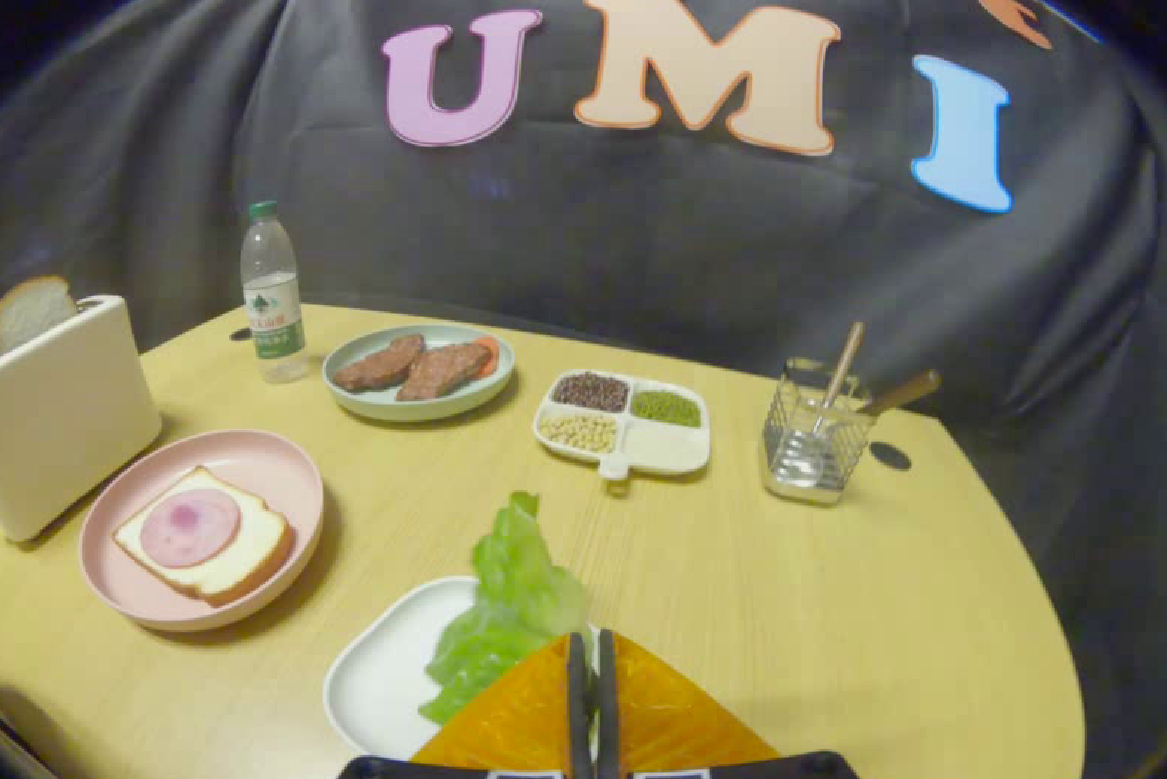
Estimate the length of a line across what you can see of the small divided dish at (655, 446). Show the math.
Physical span ≈ 16.9 cm
Opposite edges: (536, 411), (708, 444)
Span in pixels = √((708 − 536)² + (444 − 411)²) = 175 px
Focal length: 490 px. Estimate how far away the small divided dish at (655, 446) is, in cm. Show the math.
Depth = focal length × physical span / span in pixels = 490 × 16.9 / 175 = 47.3 cm
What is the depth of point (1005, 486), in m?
0.61
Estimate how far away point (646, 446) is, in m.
0.44
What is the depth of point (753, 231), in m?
0.59
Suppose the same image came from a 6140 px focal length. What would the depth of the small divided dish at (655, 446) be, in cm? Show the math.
Depth = focal length × physical span / span in pixels = 6140 × 16.9 / 175 = 592.9 cm
